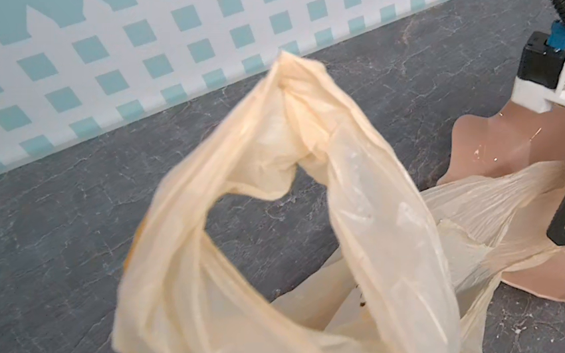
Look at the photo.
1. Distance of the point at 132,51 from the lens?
685 mm
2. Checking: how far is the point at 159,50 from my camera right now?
694 mm
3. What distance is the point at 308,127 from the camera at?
113 mm
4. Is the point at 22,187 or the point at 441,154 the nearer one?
the point at 441,154
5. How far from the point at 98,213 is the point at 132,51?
209 mm
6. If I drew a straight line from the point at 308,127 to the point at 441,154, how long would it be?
454 mm
